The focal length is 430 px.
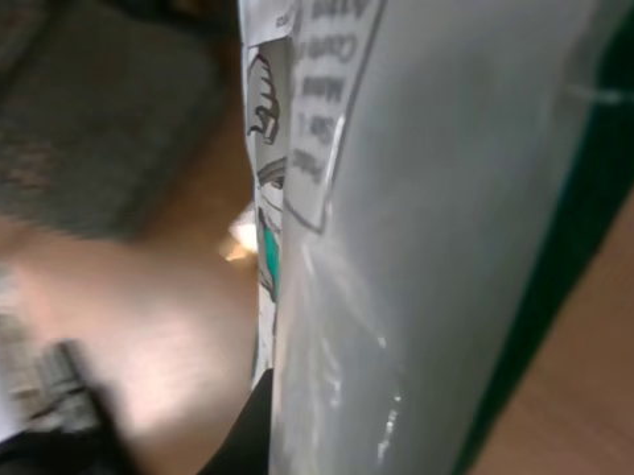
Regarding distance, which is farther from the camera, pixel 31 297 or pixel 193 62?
pixel 31 297

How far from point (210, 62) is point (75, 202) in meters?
0.282

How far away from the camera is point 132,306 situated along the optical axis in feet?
2.006

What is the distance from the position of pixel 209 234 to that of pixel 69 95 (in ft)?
0.795

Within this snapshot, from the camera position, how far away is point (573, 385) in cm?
33.1

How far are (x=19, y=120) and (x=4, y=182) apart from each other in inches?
3.10

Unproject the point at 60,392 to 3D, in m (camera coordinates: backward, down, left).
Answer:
(-0.581, 0.217, 0.359)

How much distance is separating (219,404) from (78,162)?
1.180 feet

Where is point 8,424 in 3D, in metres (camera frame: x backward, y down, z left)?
(-0.399, 0.181, 0.298)

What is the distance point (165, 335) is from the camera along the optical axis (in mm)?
557

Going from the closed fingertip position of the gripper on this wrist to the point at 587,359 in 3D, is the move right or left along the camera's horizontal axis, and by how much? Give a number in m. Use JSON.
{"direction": "right", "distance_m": 0.210}

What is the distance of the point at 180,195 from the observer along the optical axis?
2.163ft

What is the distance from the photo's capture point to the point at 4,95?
1.493ft

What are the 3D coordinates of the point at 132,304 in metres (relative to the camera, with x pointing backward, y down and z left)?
(-0.614, 0.097, 0.269)

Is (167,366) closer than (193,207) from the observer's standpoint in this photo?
Yes

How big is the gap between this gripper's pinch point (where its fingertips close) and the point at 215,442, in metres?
0.425

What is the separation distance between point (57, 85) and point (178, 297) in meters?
0.300

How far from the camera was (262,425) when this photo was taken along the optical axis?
2.62 inches

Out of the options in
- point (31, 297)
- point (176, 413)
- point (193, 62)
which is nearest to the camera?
point (176, 413)

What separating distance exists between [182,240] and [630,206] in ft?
1.708

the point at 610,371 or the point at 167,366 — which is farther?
the point at 167,366

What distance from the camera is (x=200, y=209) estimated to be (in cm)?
62.3

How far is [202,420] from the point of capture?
0.479 meters

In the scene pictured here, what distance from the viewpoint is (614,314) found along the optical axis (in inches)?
13.24

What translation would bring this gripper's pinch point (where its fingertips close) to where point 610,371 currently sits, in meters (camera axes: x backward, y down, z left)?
(-0.229, 0.065, -0.221)

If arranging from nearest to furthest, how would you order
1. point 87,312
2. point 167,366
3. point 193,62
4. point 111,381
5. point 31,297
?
point 167,366, point 111,381, point 193,62, point 87,312, point 31,297

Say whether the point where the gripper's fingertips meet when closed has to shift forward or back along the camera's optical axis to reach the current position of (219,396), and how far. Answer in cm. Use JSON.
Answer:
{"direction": "forward", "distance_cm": 38.6}
